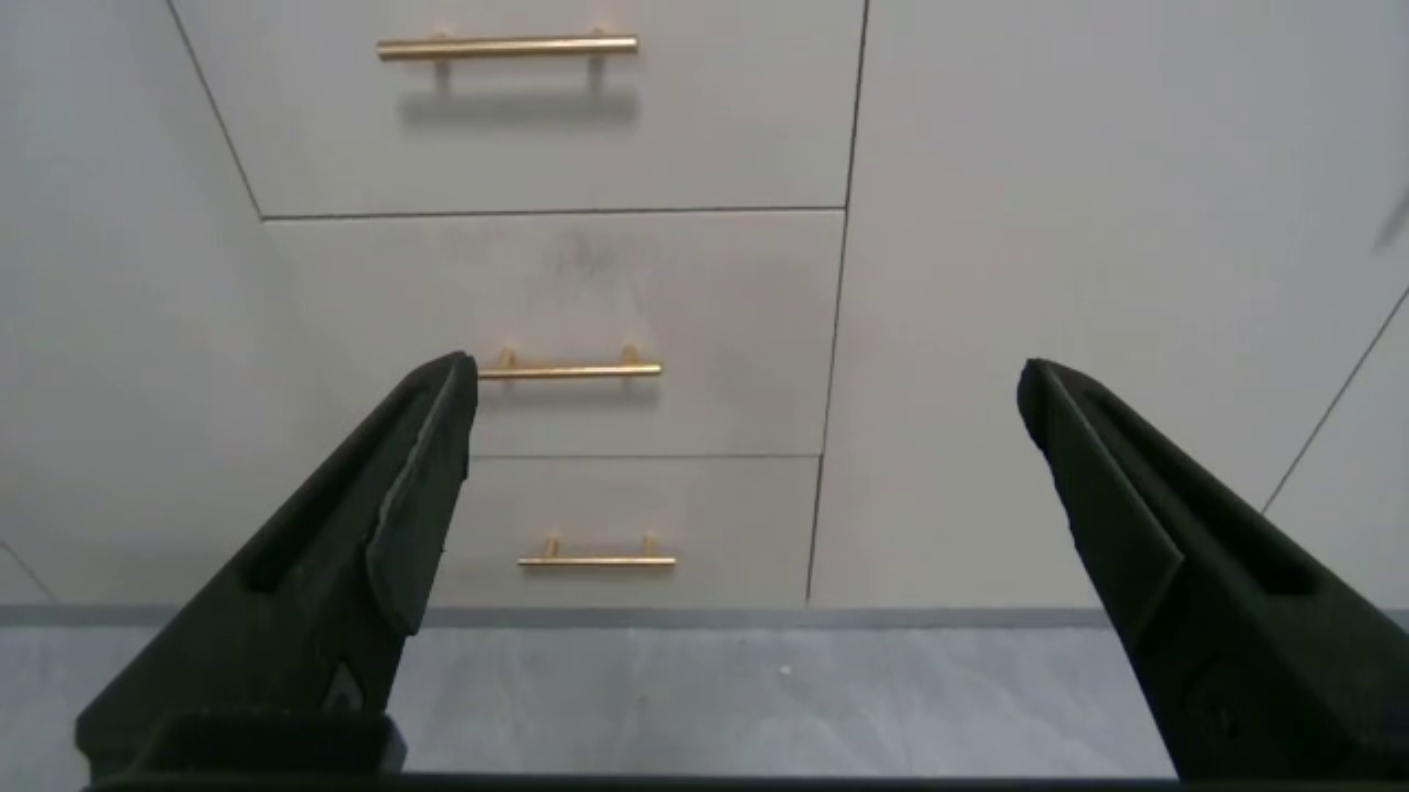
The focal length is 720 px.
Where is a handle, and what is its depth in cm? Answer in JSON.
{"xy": [540, 562], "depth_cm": 73.8}
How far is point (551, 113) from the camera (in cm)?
46.8
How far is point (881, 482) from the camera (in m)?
0.69
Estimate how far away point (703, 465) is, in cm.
67.7
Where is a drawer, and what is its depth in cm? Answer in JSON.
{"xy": [701, 122], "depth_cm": 47.1}
